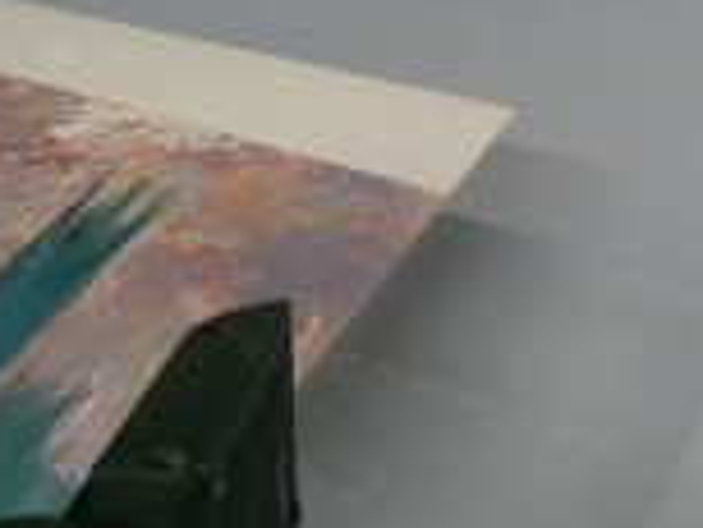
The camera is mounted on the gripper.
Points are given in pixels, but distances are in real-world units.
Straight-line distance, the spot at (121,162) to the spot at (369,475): 0.065 m.
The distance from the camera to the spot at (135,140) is 0.172 m.
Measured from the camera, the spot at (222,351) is 0.093 m away.
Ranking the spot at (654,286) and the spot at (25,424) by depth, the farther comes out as the spot at (654,286).
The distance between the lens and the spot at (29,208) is 0.164 m.
